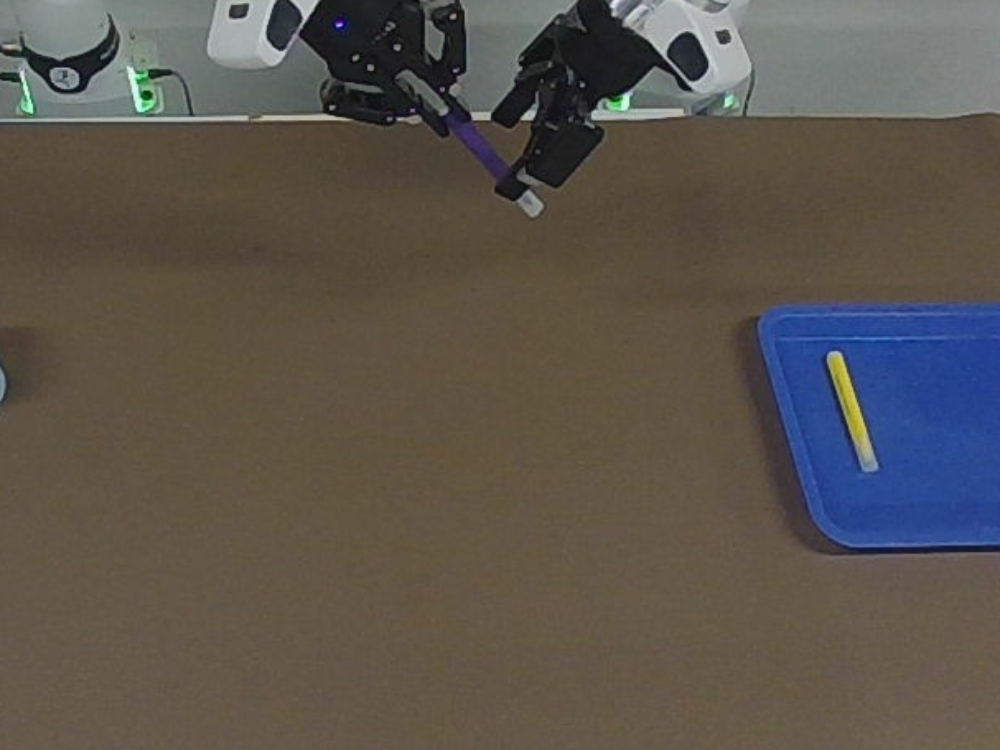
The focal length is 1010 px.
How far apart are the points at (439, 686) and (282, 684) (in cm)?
13.2
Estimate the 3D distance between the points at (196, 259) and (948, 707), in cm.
82.9
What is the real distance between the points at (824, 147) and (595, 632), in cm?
68.3
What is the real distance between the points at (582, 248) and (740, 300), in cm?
17.8
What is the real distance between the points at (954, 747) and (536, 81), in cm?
64.3
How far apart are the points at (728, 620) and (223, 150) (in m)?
0.75
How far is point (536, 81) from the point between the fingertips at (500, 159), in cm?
6.9
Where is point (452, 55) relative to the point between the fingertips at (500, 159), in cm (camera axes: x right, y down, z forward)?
-4.5, -6.5, -8.4
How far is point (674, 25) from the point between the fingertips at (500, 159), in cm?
20.0
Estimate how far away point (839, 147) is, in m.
1.23
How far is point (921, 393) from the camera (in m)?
1.02
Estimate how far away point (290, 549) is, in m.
0.92
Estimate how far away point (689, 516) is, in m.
0.95
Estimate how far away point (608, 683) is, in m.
0.86
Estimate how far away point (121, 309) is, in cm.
107.5
